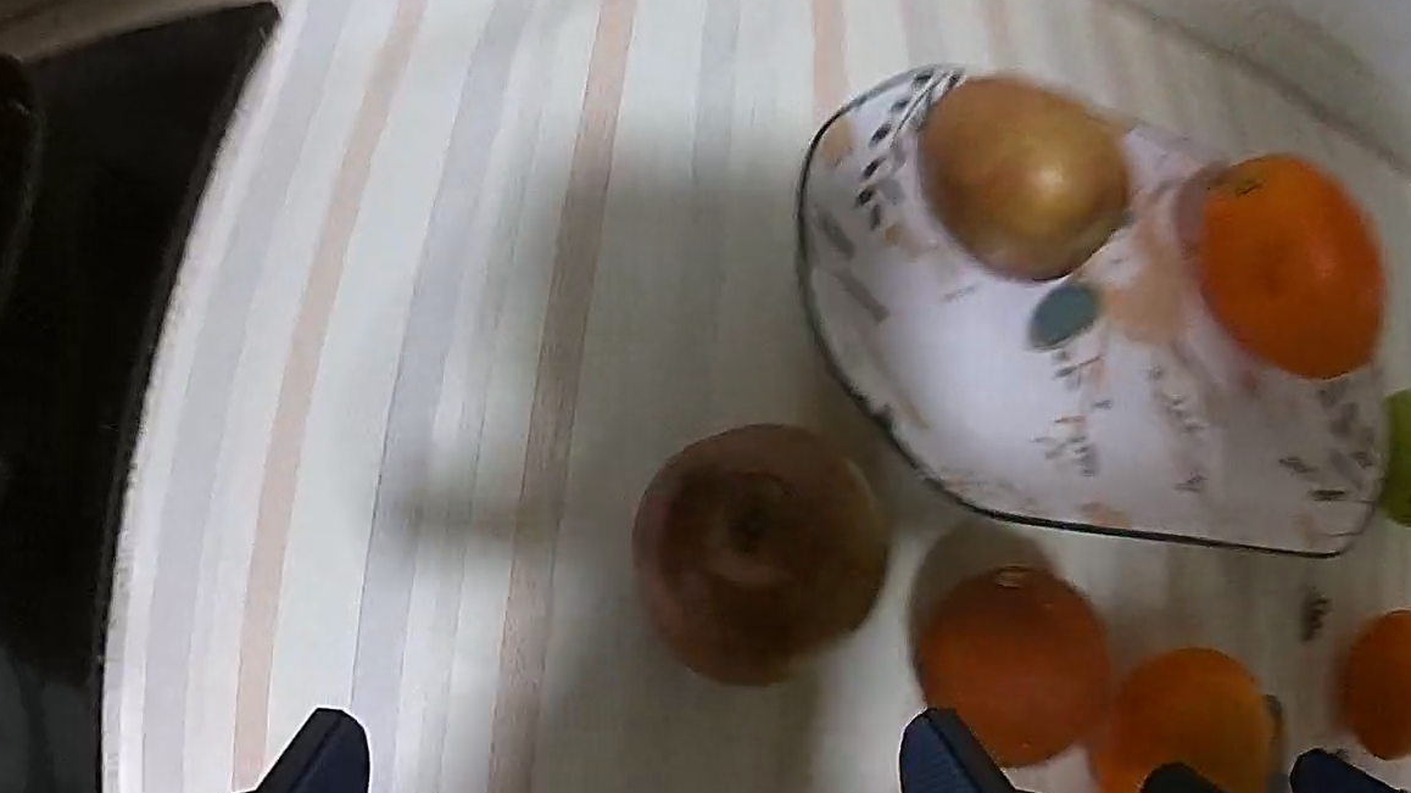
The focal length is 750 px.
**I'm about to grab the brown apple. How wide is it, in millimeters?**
Probably around 58 mm.

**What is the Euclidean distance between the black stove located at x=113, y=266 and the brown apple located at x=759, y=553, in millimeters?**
Straight line: 247 mm.

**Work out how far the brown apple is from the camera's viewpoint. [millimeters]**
Roughly 153 mm from the viewpoint.

